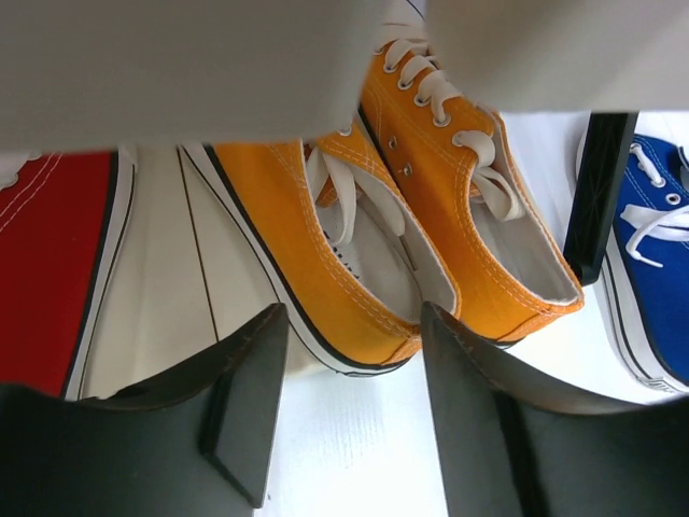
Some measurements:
* **range point (645, 199) to point (142, 176) (inches):** 14
* **point (142, 176) depth from viewpoint (inches):** 9
* **point (206, 450) camera depth (inches):** 3
* **Distance (point (185, 265), point (206, 450)) (inches):** 6
